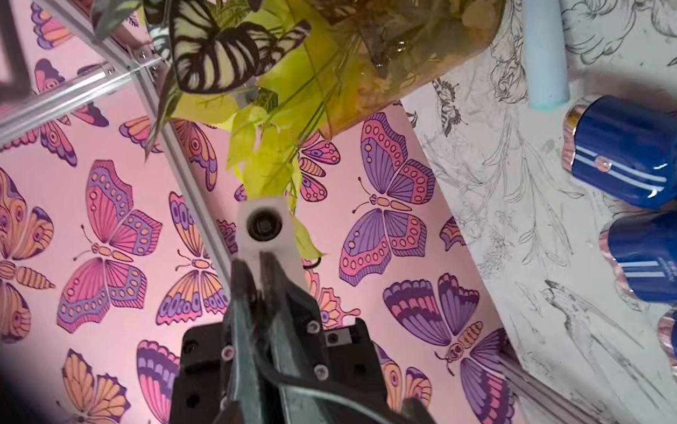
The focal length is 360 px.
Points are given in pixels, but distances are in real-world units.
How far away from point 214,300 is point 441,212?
1.494ft

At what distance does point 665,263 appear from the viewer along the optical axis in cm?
22.7

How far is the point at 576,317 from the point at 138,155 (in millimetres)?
713

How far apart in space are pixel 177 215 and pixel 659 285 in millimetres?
665

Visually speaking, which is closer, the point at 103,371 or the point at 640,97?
the point at 640,97

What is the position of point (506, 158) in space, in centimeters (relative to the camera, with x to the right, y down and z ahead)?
(17.5, -5.2, 39.1)

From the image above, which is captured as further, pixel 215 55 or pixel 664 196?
pixel 664 196

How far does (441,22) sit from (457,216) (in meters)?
0.35

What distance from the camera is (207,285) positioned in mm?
670

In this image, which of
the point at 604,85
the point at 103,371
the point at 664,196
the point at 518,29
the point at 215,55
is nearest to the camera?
the point at 215,55

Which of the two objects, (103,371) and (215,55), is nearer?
(215,55)

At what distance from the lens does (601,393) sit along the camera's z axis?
16.26 inches

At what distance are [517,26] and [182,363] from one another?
32.7cm

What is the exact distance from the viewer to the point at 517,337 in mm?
565

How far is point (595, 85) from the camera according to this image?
0.26m

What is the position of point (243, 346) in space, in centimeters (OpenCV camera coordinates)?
(-3.3, 4.2, 12.1)

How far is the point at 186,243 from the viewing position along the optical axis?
66.9 cm

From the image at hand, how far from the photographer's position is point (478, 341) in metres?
0.70

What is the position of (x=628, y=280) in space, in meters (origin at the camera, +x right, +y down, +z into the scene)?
(0.195, 0.044, 0.256)

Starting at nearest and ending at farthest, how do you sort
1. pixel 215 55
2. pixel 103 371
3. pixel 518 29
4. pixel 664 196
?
pixel 215 55 → pixel 664 196 → pixel 518 29 → pixel 103 371

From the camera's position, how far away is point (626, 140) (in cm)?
22.0

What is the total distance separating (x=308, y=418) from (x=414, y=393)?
0.62 metres

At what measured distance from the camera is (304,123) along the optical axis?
0.996ft
